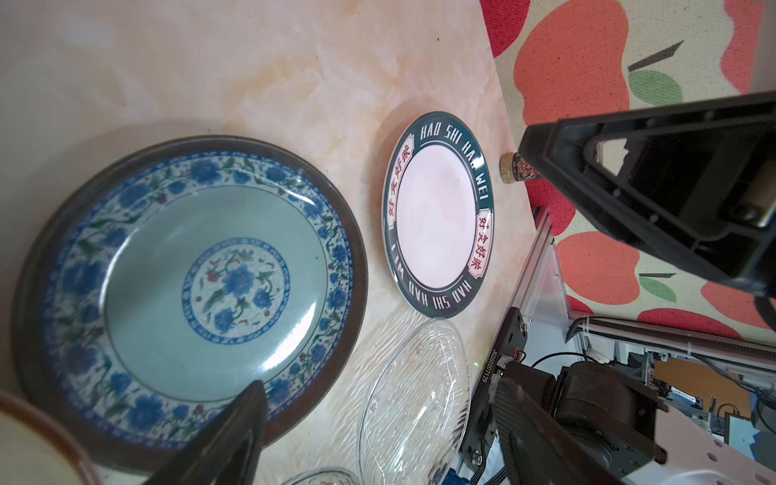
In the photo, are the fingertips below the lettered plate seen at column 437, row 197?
Yes.

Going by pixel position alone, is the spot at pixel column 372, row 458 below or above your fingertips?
In the photo, the spot at pixel column 372, row 458 is below the fingertips.

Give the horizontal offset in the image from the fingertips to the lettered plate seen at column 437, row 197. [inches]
2.1 inches right, approximately.

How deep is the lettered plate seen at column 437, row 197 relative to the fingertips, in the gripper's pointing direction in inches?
I'd say 7.7 inches.

